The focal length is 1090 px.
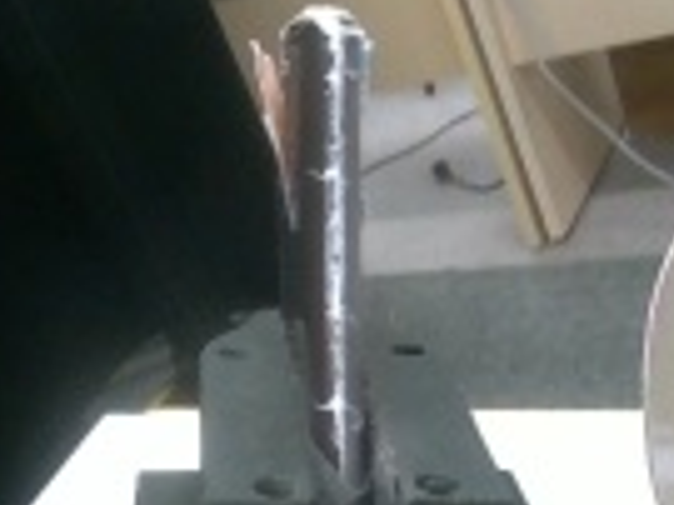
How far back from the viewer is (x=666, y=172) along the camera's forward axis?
1.92m

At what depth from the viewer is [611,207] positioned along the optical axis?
1.91 m

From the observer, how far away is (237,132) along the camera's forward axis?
1.56m

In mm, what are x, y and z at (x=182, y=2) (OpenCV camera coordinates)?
(-211, -333, 1469)

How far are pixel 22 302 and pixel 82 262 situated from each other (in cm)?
13.5

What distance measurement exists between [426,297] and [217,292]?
37.1cm

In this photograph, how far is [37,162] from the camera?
163.8 centimetres

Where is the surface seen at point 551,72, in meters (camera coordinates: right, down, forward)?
(0.333, -0.281, 1.795)

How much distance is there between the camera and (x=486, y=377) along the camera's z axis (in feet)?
5.36

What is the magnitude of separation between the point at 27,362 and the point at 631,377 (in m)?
0.88

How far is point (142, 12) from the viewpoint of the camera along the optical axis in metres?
1.49

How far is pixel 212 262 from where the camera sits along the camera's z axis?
1.71 m

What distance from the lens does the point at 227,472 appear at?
0.268ft

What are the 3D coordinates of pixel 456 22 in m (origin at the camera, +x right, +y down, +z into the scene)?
(0.175, -0.344, 1.704)

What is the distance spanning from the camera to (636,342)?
157.3 cm

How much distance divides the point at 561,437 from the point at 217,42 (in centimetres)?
110.3
